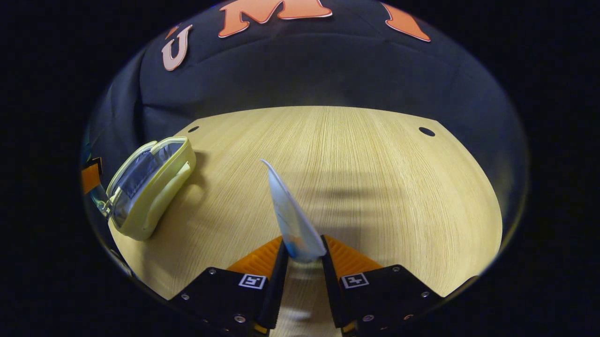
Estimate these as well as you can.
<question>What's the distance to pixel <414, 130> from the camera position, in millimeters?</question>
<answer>300 millimeters</answer>
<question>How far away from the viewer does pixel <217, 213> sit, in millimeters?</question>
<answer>197 millimeters</answer>
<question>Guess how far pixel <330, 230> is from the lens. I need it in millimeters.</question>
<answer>161 millimeters</answer>
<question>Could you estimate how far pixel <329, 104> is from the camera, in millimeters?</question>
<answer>431 millimeters</answer>
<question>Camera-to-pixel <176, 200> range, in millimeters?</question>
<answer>224 millimeters</answer>
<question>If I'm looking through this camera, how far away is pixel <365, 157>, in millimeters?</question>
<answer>248 millimeters</answer>
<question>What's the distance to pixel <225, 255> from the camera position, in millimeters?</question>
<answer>145 millimeters</answer>
